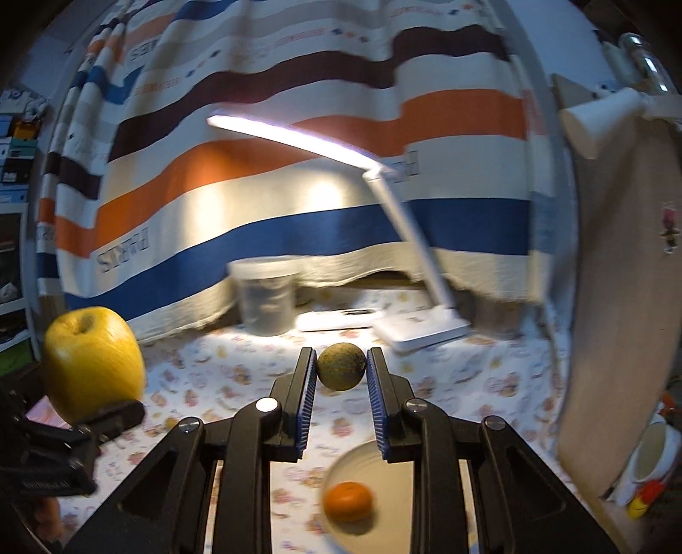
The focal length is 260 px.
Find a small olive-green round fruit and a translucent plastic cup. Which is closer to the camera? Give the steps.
Small olive-green round fruit: pixel (342, 360), depth ≈ 11.5 cm
Translucent plastic cup: pixel (266, 281), depth ≈ 34.1 cm
Depths: 11.5 < 34.1
Closer: small olive-green round fruit
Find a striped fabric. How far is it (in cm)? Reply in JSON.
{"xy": [152, 197], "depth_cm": 30.9}
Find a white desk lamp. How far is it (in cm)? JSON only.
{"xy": [406, 331], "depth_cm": 32.4}
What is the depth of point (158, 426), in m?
0.302
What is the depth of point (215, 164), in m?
0.314
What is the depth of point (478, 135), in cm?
23.2
